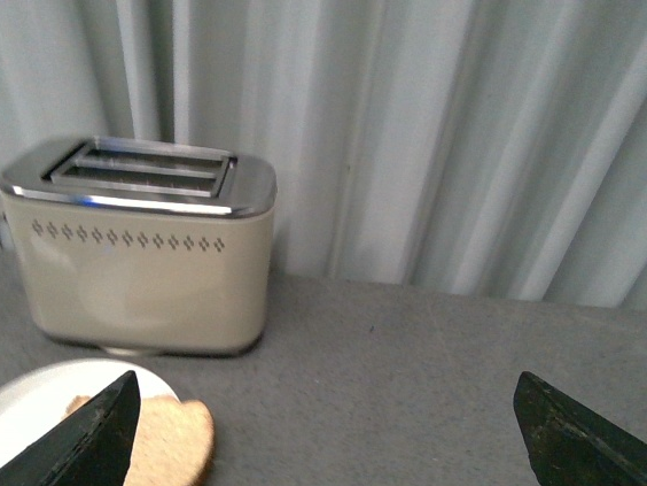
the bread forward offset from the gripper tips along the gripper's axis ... 183 mm
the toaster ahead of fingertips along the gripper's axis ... 291 mm
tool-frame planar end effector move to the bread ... 96 mm to the left and 227 mm down
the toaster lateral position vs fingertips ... 129 mm to the left
